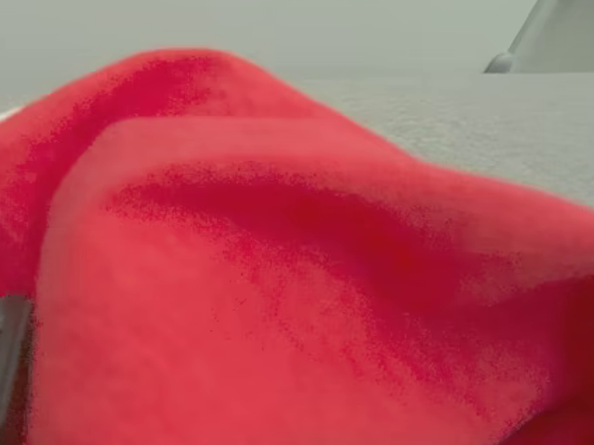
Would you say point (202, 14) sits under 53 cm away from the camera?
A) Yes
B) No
B
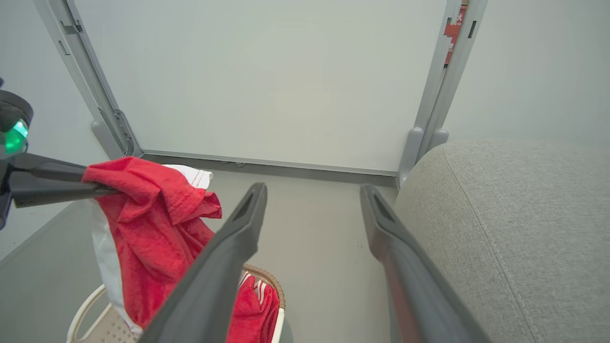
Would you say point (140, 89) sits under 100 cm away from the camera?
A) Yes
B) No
A
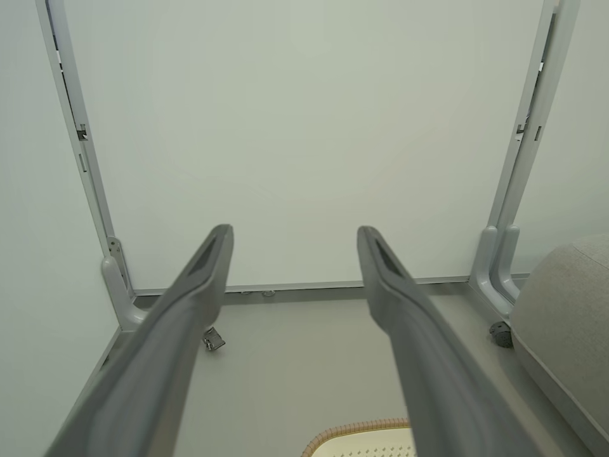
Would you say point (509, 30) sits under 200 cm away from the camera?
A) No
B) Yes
B
